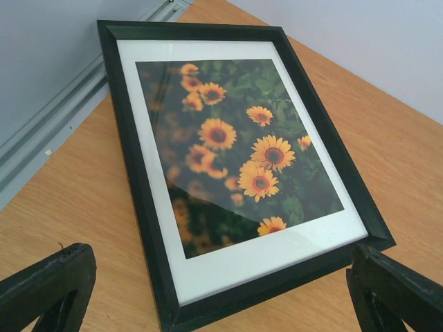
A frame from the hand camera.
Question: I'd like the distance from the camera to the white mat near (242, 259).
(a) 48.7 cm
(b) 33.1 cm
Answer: (b) 33.1 cm

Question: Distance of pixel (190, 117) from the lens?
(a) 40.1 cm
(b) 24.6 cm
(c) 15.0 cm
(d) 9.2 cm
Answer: (a) 40.1 cm

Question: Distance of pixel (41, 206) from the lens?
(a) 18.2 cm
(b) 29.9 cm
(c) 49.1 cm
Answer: (b) 29.9 cm

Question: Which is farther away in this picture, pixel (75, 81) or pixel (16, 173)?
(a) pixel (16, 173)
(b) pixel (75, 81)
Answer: (b) pixel (75, 81)

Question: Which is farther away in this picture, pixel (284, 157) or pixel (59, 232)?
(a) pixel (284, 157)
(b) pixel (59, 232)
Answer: (a) pixel (284, 157)

